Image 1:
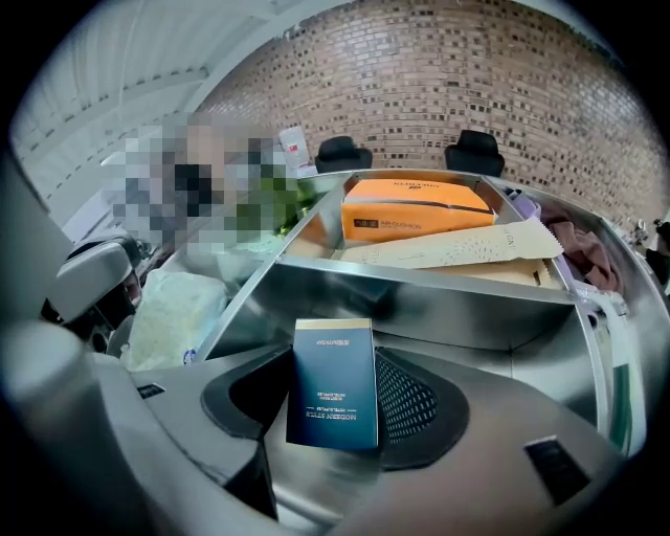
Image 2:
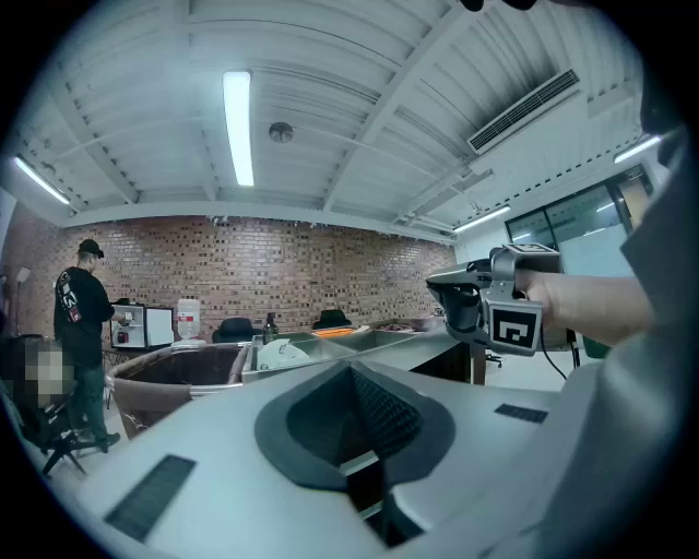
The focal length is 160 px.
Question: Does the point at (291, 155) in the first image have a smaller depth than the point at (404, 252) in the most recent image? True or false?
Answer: true

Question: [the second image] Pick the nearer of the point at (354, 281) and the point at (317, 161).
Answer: point at (317, 161)

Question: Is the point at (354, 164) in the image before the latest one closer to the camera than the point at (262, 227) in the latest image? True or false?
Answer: true

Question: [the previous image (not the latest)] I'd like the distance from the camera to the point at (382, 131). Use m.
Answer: 1.43

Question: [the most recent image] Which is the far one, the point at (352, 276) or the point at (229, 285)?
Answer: point at (352, 276)

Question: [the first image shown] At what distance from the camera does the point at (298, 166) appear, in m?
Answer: 1.98

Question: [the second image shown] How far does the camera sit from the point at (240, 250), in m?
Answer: 2.46

